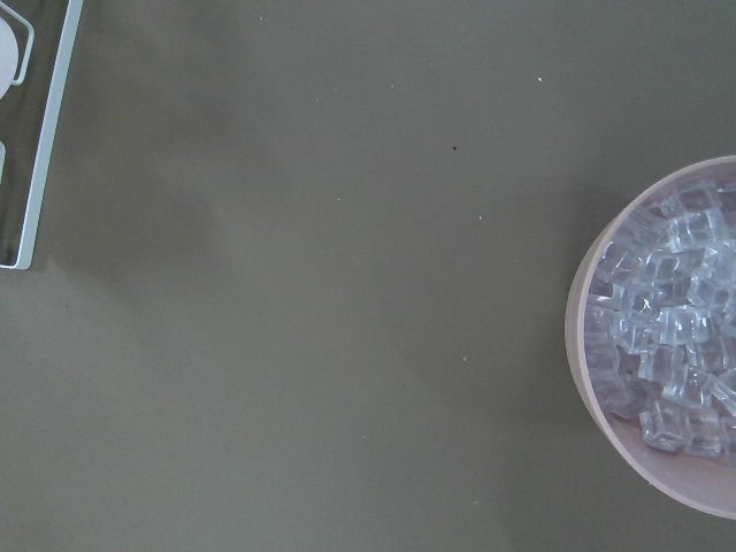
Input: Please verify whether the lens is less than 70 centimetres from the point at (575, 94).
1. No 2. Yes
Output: 2.
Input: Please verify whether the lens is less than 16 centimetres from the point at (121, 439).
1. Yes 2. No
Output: 2.
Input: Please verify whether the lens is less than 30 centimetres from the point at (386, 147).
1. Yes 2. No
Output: 2.
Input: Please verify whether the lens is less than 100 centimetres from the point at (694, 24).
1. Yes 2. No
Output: 1.
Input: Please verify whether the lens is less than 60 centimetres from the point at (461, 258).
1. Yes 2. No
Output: 1.
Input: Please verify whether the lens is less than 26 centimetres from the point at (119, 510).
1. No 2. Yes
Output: 1.
